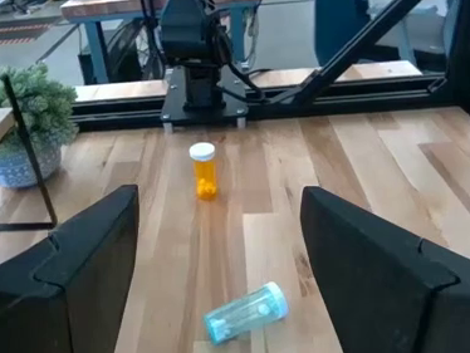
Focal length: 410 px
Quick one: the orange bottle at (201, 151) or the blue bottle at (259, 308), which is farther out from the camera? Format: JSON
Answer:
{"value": "orange bottle"}
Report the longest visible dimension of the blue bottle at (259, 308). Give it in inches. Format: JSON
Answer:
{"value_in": 2.5}
